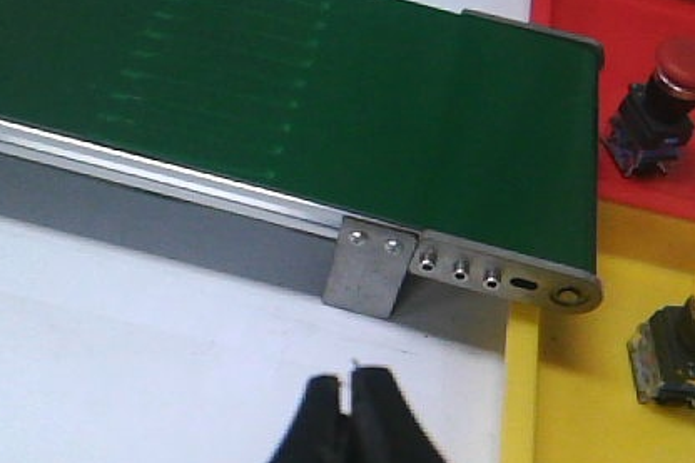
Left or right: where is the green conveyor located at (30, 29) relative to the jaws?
left

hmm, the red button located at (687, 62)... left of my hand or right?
right

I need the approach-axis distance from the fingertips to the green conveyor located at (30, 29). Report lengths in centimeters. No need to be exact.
29 cm

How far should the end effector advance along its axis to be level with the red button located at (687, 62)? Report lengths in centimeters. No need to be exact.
32 cm

